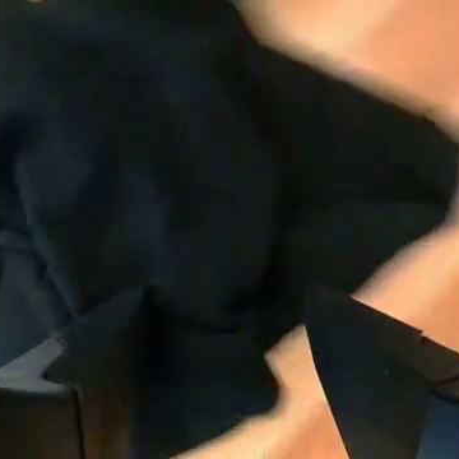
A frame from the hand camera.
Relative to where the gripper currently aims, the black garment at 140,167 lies 2.6 cm to the left and 3.1 cm up.
